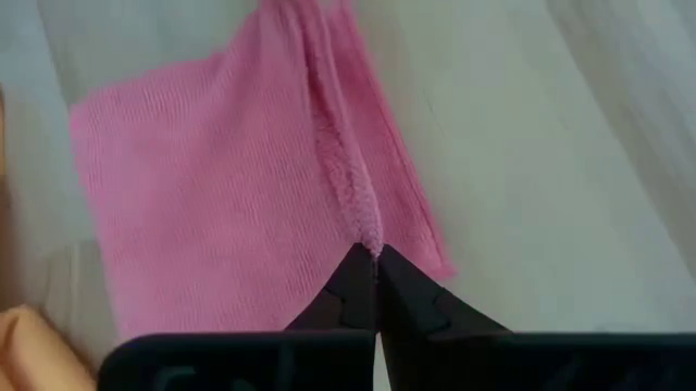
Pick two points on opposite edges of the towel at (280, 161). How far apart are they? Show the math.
Real size ≈ 15.7 cm
Opposite edges: (96, 220), (396, 125)
Size in the image = √((396 - 96)² + (220 - 125)²) = 315 px
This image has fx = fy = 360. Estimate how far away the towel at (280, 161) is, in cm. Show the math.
Distance from the camera = focal length · real size / size in the image = 360 · 15.7 / 315 = 17.9 cm
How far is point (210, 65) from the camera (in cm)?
17.9
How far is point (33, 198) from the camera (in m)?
0.19
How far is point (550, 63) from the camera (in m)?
0.16
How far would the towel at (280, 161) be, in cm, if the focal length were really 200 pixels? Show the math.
Distance from the camera = focal length · real size / size in the image = 200 · 15.7 / 315 = 10.0 cm
